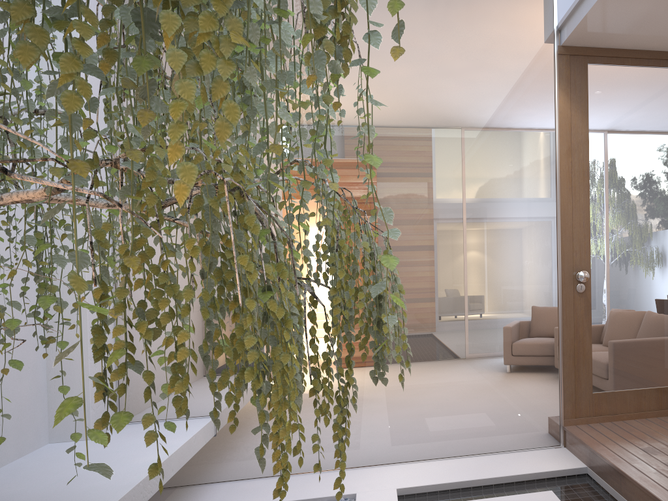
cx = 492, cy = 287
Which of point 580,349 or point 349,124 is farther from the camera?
point 580,349

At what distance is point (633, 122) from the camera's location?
12.0 ft

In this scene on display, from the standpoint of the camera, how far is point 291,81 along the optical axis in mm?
1115

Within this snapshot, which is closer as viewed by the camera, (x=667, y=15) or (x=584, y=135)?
(x=667, y=15)

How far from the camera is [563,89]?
11.6 feet

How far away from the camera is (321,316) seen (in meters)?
3.26

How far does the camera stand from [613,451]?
120 inches

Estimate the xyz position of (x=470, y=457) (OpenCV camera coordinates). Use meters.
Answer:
(-0.10, 1.07, 3.44)

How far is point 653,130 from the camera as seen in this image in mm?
3688

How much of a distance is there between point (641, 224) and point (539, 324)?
3.17 feet

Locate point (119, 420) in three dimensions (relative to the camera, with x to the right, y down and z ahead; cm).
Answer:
(-54, 20, 81)

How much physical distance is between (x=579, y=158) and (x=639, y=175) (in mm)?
440

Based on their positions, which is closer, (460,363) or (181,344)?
(181,344)

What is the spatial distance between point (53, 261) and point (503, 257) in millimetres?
2623

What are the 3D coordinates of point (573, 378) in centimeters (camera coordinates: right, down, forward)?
(57, 59, 358)

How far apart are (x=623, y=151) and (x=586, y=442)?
188cm

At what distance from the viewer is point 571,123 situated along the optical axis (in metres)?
3.56

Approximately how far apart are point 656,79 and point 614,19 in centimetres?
65

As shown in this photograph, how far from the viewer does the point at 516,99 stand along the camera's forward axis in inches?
137

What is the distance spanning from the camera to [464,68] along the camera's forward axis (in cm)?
341

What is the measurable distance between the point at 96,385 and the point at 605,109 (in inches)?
132

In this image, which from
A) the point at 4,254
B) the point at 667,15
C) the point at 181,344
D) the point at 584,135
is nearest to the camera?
the point at 181,344

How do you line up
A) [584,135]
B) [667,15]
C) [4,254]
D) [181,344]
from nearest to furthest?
[181,344]
[4,254]
[667,15]
[584,135]
